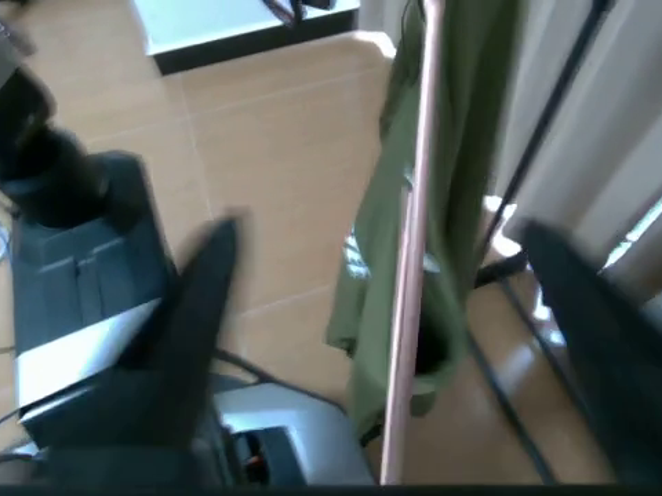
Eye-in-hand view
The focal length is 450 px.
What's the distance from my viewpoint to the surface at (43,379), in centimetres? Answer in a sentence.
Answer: The surface at (43,379) lies at roughly 39.3 centimetres from the camera.
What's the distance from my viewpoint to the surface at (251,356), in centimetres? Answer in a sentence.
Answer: The surface at (251,356) lies at roughly 114.3 centimetres from the camera.
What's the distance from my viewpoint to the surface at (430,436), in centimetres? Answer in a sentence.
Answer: The surface at (430,436) lies at roughly 102.6 centimetres from the camera.
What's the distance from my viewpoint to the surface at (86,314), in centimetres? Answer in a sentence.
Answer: The surface at (86,314) lies at roughly 42.3 centimetres from the camera.
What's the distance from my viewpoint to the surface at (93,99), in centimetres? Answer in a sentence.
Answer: The surface at (93,99) lies at roughly 173.5 centimetres from the camera.
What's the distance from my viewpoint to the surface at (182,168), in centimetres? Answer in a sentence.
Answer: The surface at (182,168) lies at roughly 150.5 centimetres from the camera.
